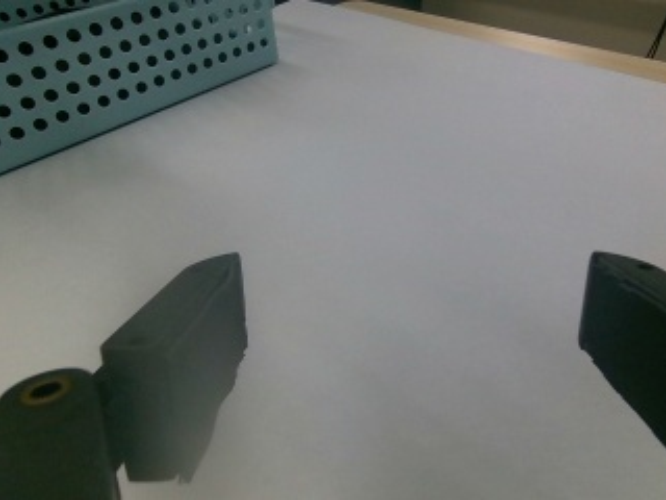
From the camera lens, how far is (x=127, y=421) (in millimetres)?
68

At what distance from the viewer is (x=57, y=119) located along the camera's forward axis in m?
0.334

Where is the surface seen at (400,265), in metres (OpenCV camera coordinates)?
(0.034, 0.008, 0.222)

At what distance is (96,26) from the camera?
32.3 centimetres

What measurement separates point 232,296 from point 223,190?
209 mm

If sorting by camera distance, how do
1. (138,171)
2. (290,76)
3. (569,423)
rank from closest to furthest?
(569,423), (138,171), (290,76)

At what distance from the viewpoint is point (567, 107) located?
12.61 inches

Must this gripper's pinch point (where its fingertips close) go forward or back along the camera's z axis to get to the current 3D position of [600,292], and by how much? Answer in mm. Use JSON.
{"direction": "back", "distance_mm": 24}

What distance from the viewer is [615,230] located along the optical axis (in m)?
0.223

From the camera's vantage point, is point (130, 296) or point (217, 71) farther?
point (217, 71)

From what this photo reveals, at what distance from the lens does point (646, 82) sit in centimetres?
33.6

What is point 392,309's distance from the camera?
204mm

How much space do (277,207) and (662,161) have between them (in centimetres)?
23.6

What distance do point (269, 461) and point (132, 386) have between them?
10.9cm

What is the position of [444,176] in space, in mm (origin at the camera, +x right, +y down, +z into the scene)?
(69, -46, 274)

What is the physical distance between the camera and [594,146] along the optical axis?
10.96 inches

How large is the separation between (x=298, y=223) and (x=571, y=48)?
0.371 m

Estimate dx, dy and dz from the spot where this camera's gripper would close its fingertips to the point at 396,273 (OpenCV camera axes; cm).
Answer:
(1.3, 0.5, 10.8)

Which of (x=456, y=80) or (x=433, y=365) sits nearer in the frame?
(x=433, y=365)

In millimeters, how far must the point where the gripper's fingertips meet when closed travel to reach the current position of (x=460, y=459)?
81

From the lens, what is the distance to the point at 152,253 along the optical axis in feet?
0.825

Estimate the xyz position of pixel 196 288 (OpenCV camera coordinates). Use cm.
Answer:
(-2.4, 0.7, 8.4)

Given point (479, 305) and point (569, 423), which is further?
point (479, 305)

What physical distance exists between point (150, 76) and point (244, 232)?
0.186 m

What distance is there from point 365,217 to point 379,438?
125mm

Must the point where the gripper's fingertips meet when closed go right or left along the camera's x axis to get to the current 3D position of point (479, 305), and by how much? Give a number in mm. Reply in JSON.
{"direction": "right", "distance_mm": 47}

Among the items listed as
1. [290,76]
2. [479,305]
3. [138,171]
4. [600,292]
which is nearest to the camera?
[600,292]
